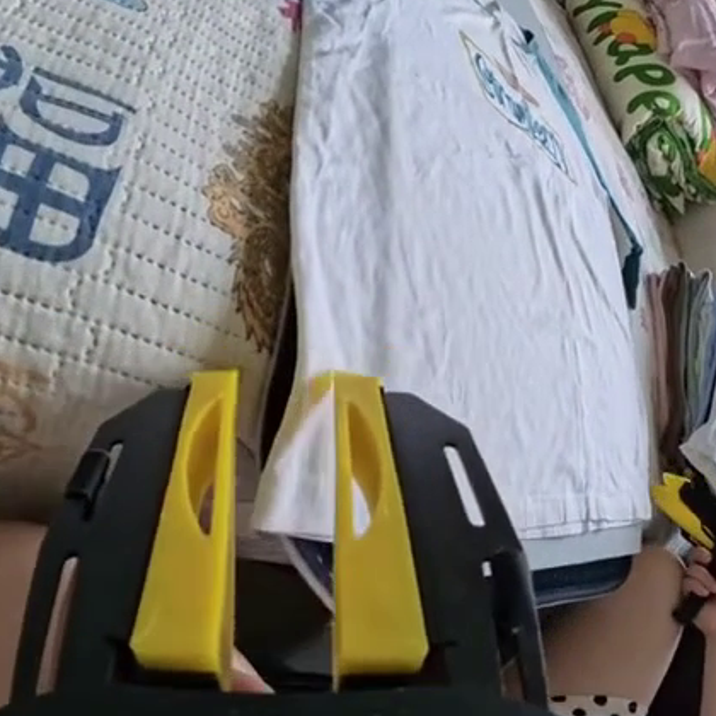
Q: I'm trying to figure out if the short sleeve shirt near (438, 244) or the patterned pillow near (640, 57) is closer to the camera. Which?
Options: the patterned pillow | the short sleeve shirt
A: the short sleeve shirt
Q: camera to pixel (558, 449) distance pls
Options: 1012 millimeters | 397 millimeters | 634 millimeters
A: 397 millimeters
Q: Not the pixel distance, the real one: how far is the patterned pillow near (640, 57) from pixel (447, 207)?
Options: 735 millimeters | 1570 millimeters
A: 1570 millimeters
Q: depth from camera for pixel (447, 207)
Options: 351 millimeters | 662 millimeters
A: 351 millimeters
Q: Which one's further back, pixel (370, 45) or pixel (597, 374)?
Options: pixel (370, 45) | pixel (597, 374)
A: pixel (597, 374)
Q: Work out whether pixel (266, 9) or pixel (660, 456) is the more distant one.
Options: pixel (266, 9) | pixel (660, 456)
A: pixel (660, 456)
